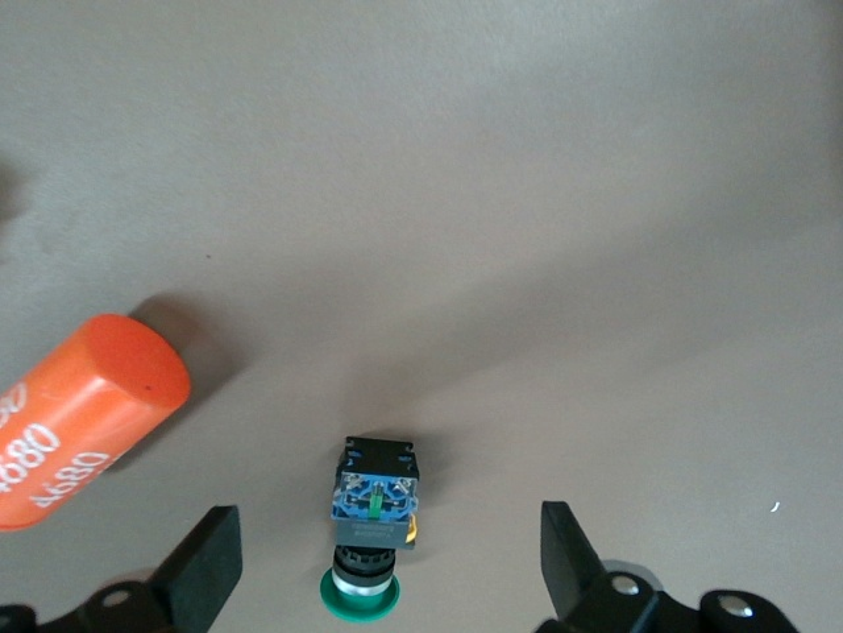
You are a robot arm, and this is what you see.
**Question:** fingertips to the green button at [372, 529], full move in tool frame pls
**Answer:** left: 0.013 m, down: 0.032 m and forward: 0.054 m

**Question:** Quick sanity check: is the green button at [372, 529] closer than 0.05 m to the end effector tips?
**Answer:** no

